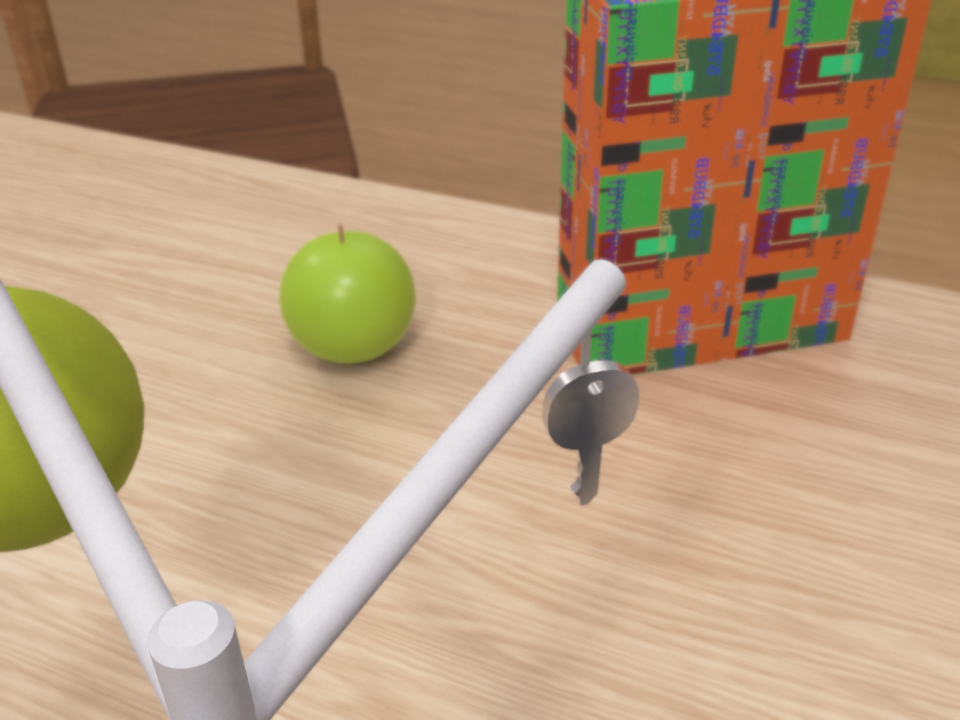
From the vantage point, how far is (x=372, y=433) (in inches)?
20.51

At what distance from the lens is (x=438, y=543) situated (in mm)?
458

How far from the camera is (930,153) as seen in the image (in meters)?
2.364

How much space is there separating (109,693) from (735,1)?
38.6cm

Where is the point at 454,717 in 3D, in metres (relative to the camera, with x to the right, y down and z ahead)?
(-0.010, 0.135, 0.386)

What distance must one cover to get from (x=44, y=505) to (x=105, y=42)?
3187 mm

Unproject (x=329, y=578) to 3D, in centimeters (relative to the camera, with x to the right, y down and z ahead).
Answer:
(-2.6, 3.7, 17.4)

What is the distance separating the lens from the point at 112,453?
0.817ft

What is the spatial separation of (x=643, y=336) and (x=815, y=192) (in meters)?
0.112

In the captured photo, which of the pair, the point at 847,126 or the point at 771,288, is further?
the point at 771,288

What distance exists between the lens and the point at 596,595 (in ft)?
1.419

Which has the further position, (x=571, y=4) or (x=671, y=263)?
(x=671, y=263)

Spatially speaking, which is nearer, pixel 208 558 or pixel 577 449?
pixel 577 449

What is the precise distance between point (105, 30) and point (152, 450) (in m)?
3.041

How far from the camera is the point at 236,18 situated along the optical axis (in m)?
3.252

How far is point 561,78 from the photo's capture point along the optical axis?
278.5cm

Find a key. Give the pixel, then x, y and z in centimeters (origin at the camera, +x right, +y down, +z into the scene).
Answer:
(589, 416), at (2.5, 1.3, 23.5)

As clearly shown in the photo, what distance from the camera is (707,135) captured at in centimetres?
48.0
